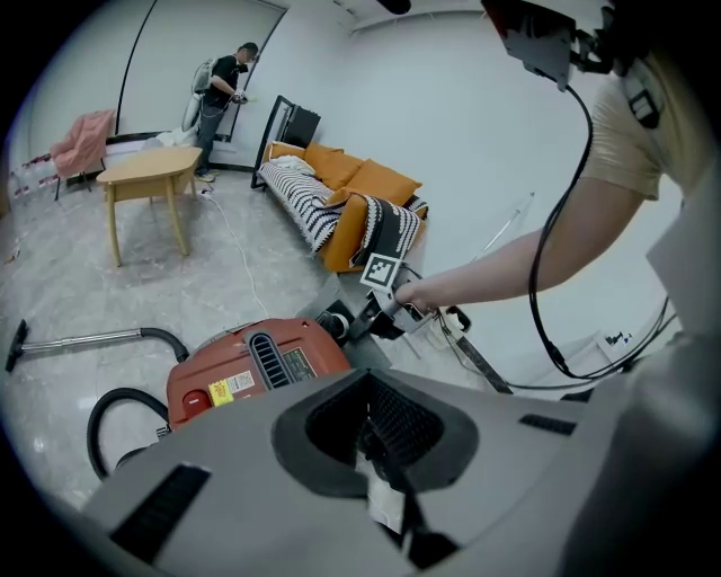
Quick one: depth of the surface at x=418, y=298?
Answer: 305 mm
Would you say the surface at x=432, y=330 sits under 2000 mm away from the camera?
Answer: yes
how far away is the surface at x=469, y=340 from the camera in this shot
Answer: 1097 mm
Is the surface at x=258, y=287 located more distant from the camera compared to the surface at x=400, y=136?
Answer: no
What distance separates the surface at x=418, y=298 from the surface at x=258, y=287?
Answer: 787 mm
